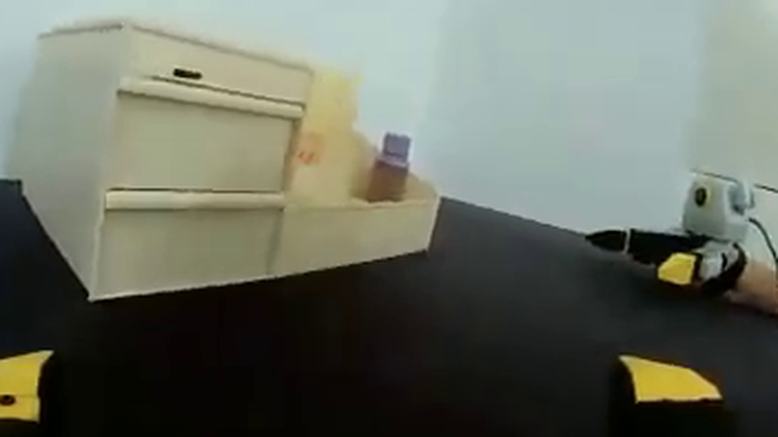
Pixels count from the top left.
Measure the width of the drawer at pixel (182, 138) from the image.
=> 5.7 cm
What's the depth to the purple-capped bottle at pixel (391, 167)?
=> 45.1 cm
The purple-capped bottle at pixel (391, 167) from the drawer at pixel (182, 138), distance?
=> 25.0 cm
